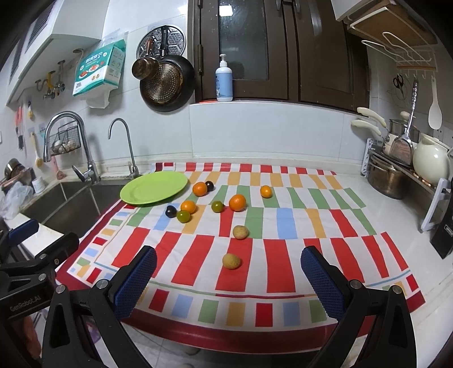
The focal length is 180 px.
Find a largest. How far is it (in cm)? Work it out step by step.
Position in the image: (237, 202)
Edges: (236, 194), (238, 212)
Apparent size = sqrt((238 - 236)**2 + (212 - 194)**2) = 18 px
Actual size ~ 4.1 cm
Distance = focal length * actual size / apparent size = 180 * 4.1 / 18 = 41.0 cm
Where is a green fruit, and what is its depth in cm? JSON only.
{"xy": [183, 216], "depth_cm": 36.6}
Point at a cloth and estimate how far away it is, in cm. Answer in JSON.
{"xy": [283, 255], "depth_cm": 28.3}
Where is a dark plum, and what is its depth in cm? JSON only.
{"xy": [209, 185], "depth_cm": 49.1}
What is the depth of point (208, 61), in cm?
53.0
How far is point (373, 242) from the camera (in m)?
0.274
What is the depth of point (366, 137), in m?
0.536
